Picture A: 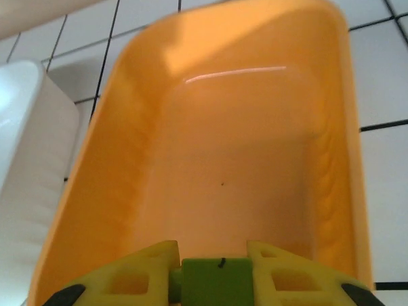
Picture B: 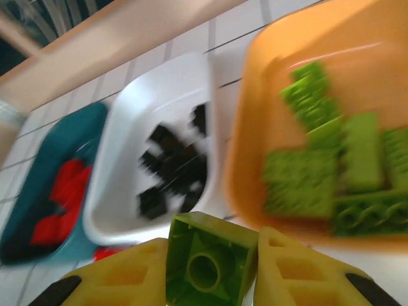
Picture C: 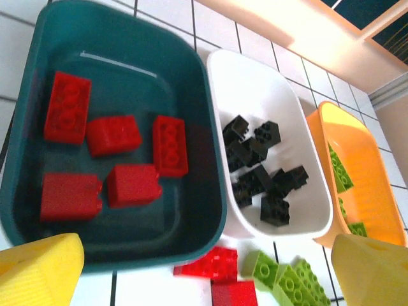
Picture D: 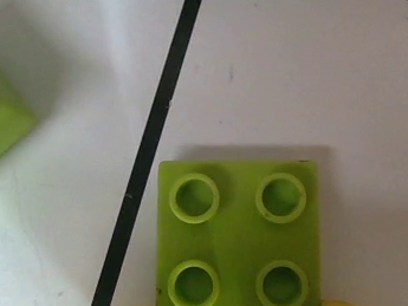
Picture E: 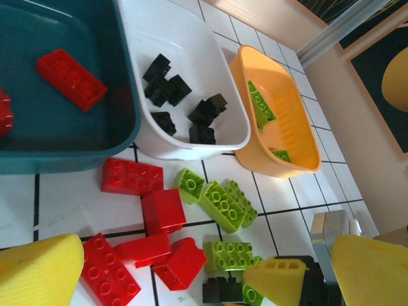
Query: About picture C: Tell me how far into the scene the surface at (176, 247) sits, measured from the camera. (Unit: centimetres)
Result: 23.6 centimetres
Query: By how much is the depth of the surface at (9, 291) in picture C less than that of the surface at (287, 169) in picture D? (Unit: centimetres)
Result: 3.4 centimetres
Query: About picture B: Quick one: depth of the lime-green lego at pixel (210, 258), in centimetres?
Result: 8.0 centimetres
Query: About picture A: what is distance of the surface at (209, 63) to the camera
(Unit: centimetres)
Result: 24.1 centimetres
